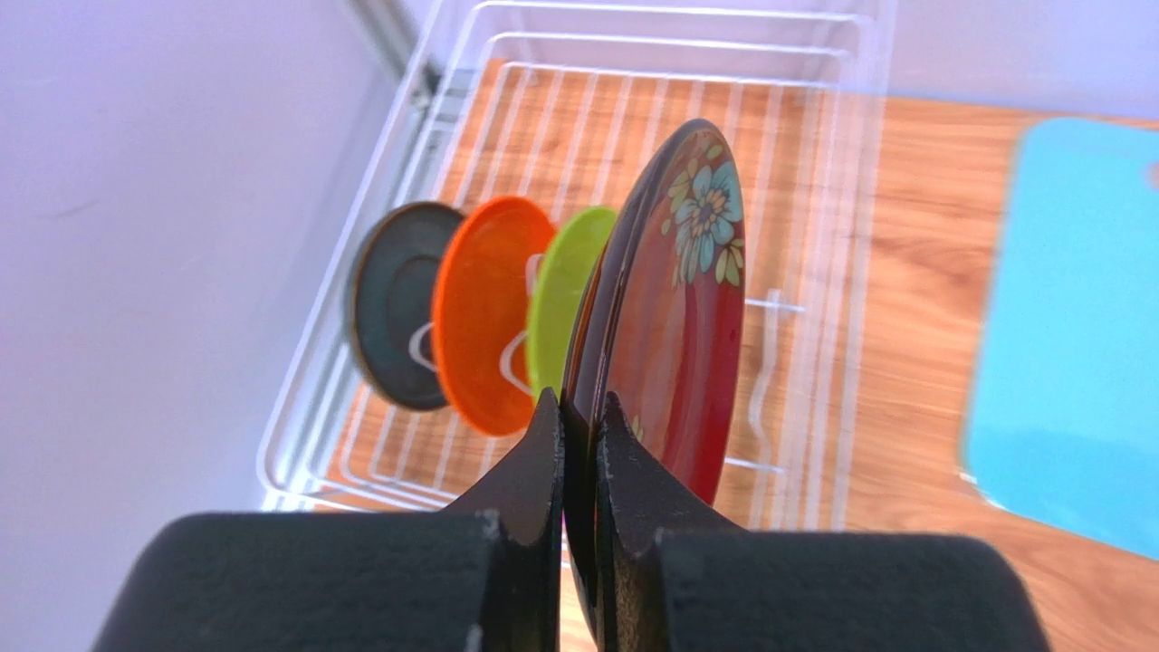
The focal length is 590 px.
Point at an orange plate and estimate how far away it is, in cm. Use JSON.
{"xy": [504, 234], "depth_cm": 36.0}
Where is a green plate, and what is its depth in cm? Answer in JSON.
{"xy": [581, 238], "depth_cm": 33.1}
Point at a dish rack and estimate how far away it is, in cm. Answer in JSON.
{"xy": [553, 87], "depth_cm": 52.3}
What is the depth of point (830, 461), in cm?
39.0
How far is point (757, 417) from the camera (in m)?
0.405
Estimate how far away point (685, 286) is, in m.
0.185
